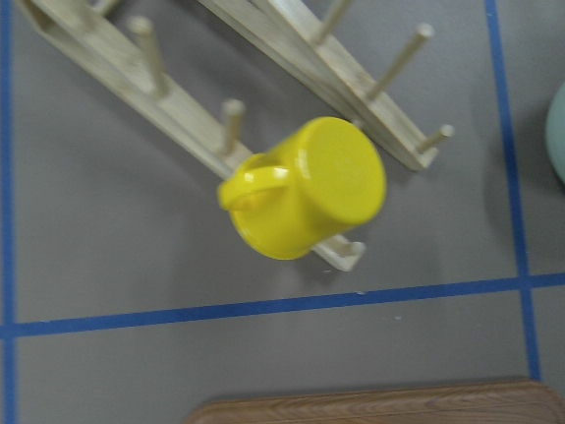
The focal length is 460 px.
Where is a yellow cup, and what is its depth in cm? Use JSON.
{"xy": [295, 196], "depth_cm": 21.4}
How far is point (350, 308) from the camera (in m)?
0.333
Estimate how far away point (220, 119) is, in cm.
33.5
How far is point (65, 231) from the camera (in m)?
0.321
